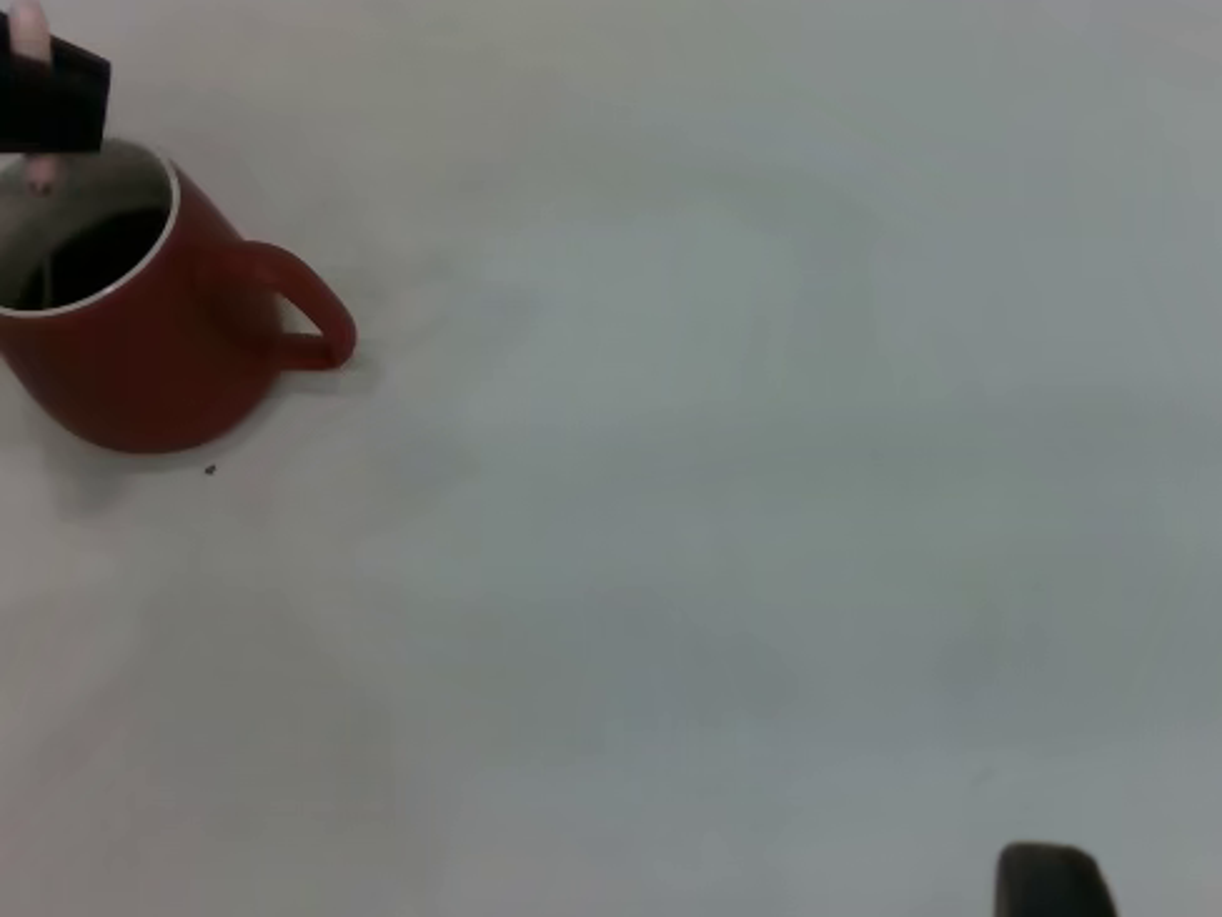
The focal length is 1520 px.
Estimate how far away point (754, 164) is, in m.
0.647
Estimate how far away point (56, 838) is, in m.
0.511
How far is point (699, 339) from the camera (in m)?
0.602
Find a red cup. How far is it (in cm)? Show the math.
Position in the image: (141, 357)
Edges: (58, 421), (217, 208)
Apparent span = √((217 - 58)² + (421 - 208)²) = 266 px
Real span ≈ 10.0 cm
Distance from the camera = focal length · real span / apparent span = 1520 · 10.0 / 266 = 57.1 cm
